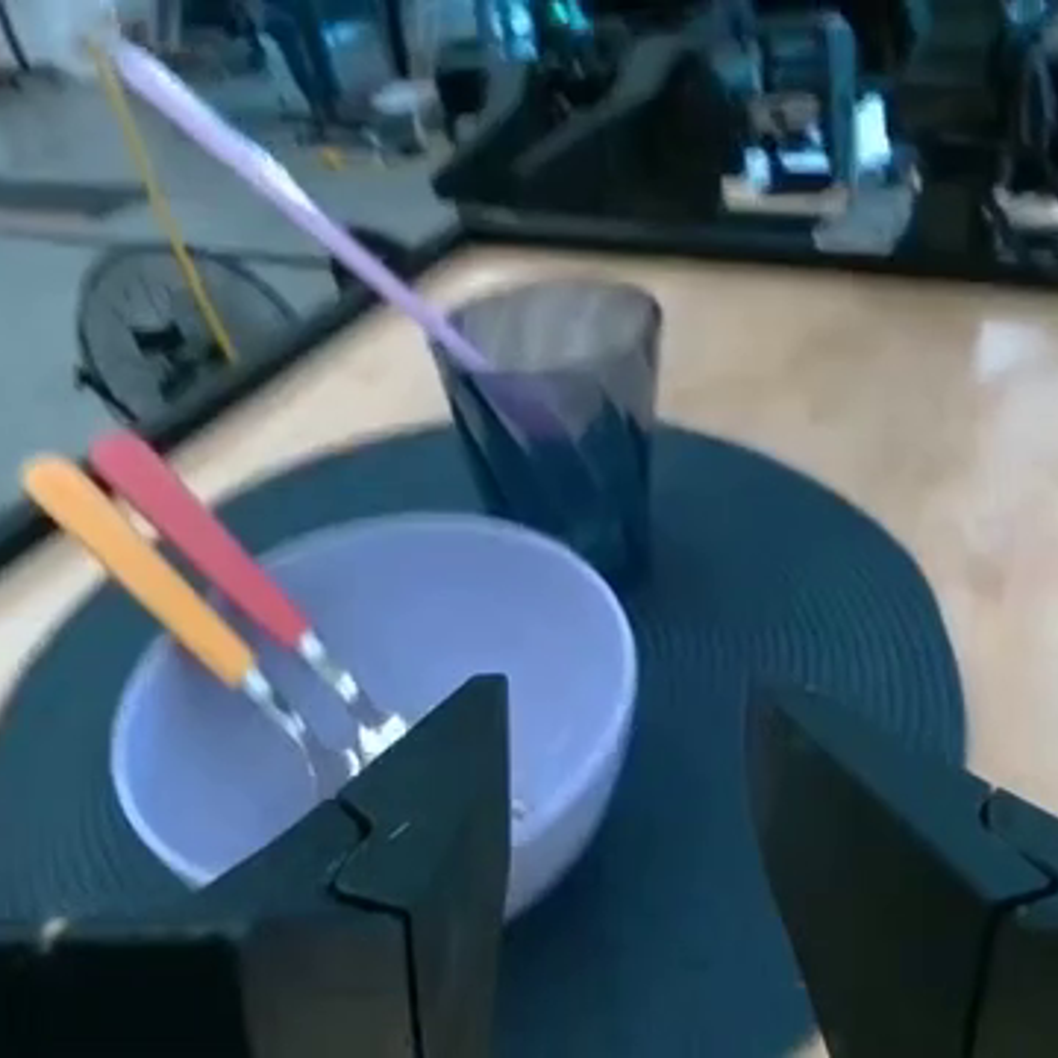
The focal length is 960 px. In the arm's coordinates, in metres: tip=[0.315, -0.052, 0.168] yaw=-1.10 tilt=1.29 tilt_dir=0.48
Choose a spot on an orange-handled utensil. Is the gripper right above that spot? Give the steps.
Orange-handled utensil: at (136, 559)
Going straight down, the gripper lands: below the picture
Offset right in the picture ≈ -0.134 m
Offset up in the picture ≈ 0.150 m
Picture right, in the arm's axes = (cos(yaw), sin(yaw)) = (cos(-1.10), sin(-1.10)) = (0.454, -0.891)
Picture up, in the arm's axes = (-sin(yaw), cos(yaw)) = (0.891, 0.454)
Move = offset right × picture right + offset up × picture up = -0.134 × (0.454, -0.891) + 0.150 × (0.891, 0.454) = (0.073, 0.187) m
Goal = tip + move = (0.315, -0.052) + (0.073, 0.187) = (0.388, 0.135) m
Length of the move = √(0.073² + 0.187²) = 0.201 m
Lined up (within 0.02 m)? 0.201 ≥ 0.02, so no
